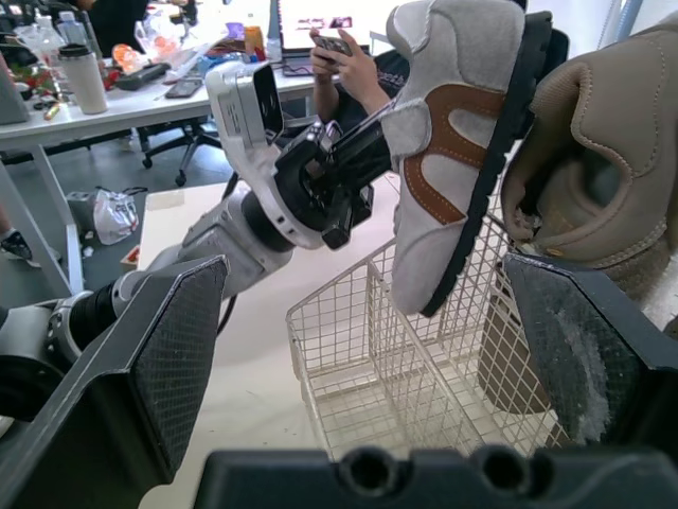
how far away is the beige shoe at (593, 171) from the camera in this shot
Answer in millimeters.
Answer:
Roughly 189 mm.
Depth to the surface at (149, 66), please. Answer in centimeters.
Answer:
Its depth is about 134.6 cm.
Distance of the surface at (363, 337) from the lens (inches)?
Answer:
It's roughly 15.9 in from the lens.
